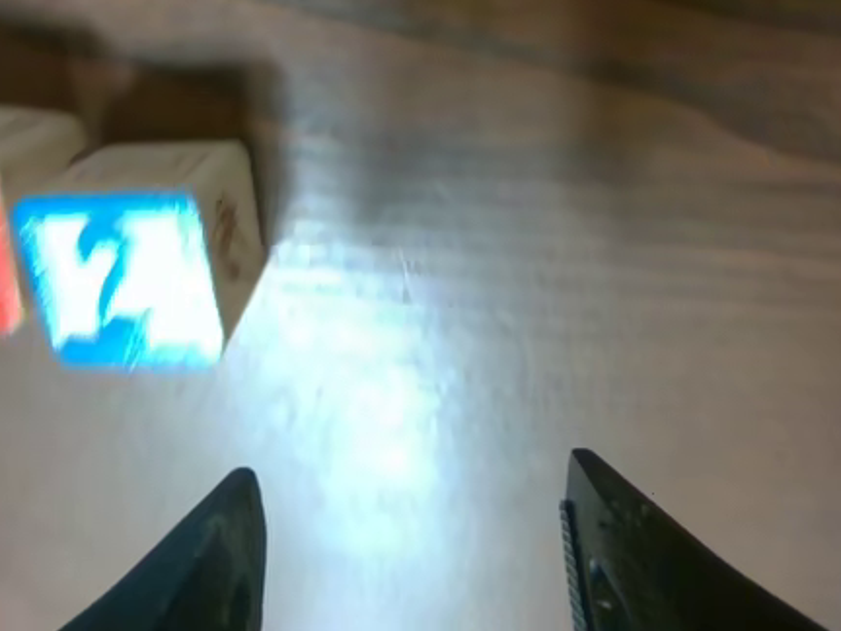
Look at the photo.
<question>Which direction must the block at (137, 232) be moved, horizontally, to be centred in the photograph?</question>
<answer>right</answer>
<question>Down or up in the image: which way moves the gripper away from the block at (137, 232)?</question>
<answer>down</answer>
